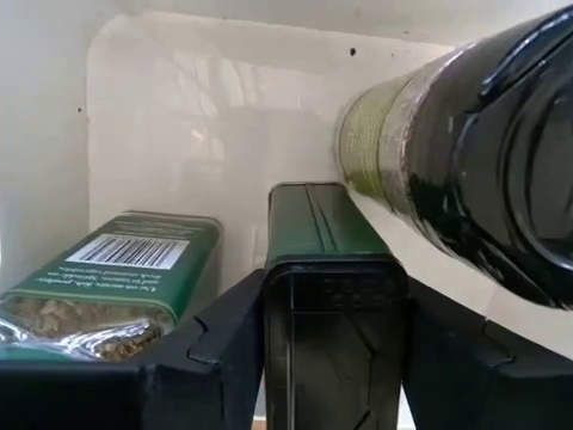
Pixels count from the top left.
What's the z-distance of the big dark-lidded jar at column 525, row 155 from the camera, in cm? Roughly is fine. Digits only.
5
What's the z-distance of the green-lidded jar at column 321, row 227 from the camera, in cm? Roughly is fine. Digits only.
10
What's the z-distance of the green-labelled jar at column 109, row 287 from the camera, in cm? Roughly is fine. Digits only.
9
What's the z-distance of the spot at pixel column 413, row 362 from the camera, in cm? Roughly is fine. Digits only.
8
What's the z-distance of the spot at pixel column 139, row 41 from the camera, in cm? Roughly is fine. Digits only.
14
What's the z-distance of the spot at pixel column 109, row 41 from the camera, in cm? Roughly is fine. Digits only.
14
